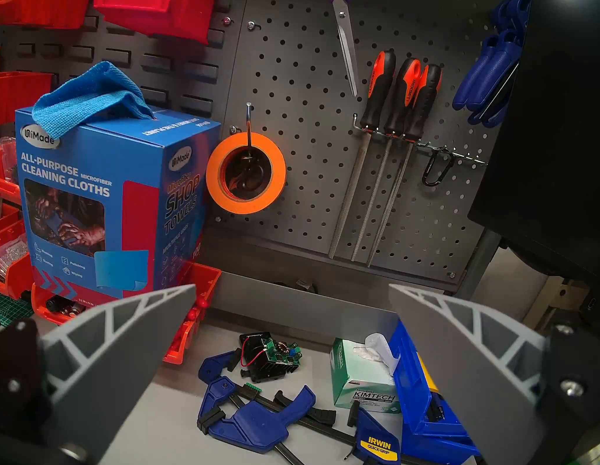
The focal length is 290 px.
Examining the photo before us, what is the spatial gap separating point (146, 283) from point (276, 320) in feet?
0.87

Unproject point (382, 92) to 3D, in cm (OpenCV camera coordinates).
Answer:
(11.4, -18.9, 36.8)

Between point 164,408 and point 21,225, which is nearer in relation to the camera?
point 164,408

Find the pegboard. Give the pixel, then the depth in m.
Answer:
(309, 94), 0.400 m

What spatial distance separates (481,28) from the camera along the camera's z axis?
34.6 cm

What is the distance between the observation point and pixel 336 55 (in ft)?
1.24

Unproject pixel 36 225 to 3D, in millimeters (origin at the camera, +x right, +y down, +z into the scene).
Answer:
(-310, -4, 286)

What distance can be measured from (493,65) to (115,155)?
411mm

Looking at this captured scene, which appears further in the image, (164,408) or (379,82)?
(164,408)

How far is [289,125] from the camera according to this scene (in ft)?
1.37

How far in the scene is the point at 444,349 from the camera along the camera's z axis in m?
0.08

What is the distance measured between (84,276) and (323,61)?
16.78 inches

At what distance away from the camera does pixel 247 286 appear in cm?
49.3

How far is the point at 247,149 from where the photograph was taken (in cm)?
41.0

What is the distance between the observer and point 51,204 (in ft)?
0.89

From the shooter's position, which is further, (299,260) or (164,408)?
(299,260)

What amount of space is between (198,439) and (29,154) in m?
0.42

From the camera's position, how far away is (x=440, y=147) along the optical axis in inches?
16.42
